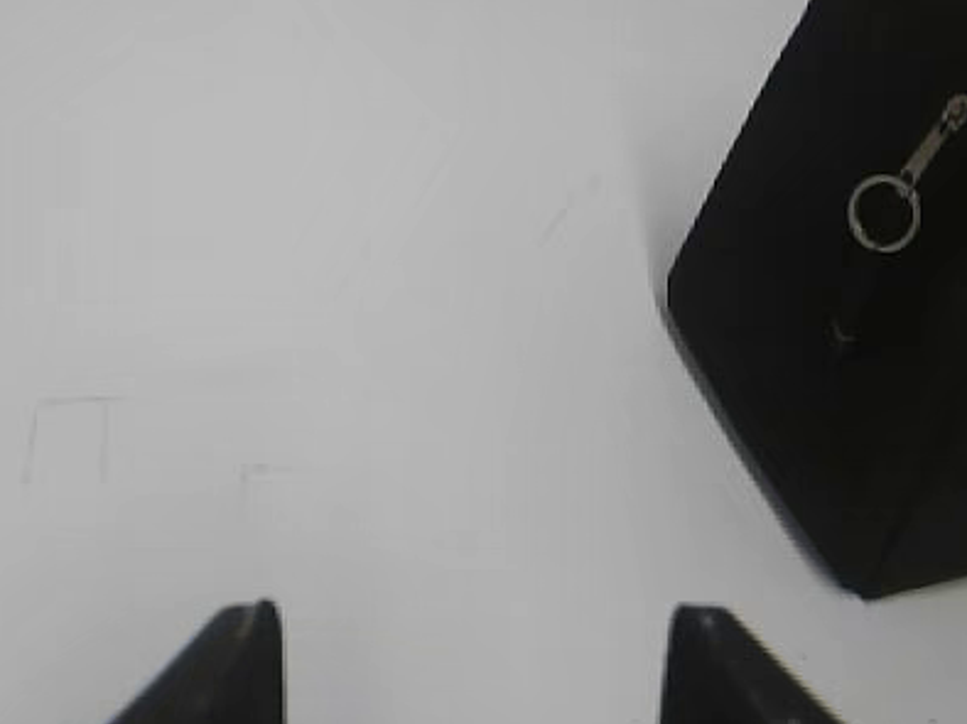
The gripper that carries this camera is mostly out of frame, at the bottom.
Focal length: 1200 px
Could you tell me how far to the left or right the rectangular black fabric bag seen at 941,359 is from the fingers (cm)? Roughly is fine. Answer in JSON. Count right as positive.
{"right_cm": 13}
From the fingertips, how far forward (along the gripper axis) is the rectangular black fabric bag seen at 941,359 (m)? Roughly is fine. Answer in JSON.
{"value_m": 0.22}
